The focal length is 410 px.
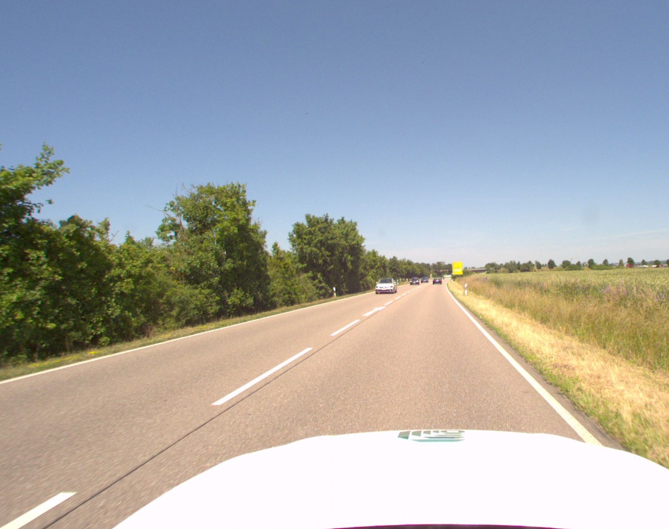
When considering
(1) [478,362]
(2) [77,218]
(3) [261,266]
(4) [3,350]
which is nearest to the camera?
(1) [478,362]

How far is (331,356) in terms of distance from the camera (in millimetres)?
8309

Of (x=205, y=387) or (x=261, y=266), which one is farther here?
(x=261, y=266)

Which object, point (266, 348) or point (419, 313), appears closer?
point (266, 348)

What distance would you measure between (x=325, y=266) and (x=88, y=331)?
74.7ft

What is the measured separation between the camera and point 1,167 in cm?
1124

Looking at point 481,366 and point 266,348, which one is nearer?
point 481,366

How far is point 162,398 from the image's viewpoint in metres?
5.94

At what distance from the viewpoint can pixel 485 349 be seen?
803 cm

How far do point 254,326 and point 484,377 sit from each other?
9800mm

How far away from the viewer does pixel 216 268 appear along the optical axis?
18494 mm

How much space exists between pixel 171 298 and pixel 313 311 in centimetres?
590

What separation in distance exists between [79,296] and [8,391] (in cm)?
564

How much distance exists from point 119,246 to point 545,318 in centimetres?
1415

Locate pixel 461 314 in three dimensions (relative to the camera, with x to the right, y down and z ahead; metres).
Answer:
(5.06, 1.97, 15.59)

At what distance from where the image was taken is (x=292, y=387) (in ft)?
19.9

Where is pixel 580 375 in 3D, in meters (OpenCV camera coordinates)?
(3.45, 1.54, 5.15)

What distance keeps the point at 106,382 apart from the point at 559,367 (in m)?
6.90

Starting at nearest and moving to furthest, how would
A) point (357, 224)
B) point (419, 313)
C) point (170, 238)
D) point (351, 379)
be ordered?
point (351, 379) → point (419, 313) → point (170, 238) → point (357, 224)

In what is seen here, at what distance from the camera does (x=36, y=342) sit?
11067 mm

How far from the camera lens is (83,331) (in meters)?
12.2

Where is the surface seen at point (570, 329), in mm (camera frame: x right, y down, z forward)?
(6637, 1815, 10439)

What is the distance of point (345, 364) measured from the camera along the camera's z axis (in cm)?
736
